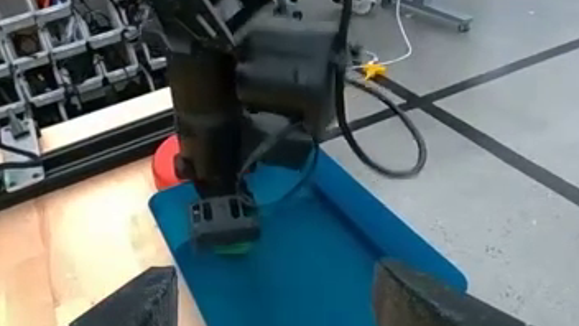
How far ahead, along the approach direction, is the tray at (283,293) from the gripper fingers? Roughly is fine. 0.33 m
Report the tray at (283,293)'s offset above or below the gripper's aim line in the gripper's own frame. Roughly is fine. down by 0.21 m
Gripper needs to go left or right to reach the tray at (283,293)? right
